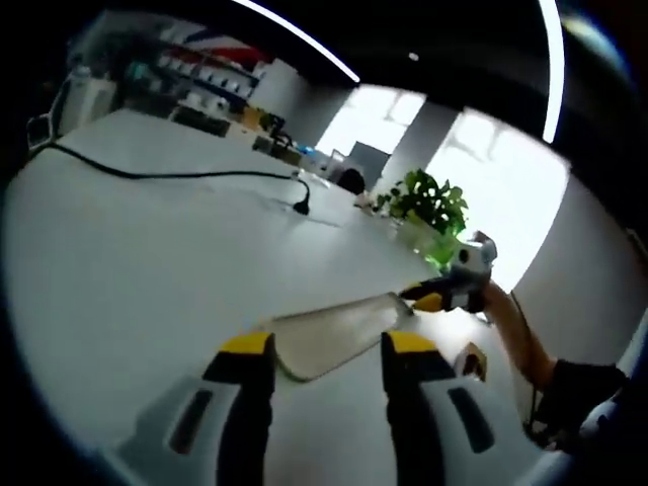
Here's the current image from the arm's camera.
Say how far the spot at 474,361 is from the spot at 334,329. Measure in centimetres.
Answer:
Roughly 22.4 cm in a straight line.
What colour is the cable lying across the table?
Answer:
The cable is black.
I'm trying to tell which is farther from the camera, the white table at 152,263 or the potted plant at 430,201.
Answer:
It's the potted plant.
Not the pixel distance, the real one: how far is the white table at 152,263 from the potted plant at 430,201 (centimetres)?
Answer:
They're about 97.7 cm apart.
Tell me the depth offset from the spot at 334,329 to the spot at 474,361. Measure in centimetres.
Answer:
It's 2.9 cm deeper.
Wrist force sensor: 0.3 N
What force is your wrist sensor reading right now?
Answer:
It reads 0.3 N.
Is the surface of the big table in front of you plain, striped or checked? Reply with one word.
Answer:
Plain
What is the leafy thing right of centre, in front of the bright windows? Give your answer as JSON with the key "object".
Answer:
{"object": "plant"}
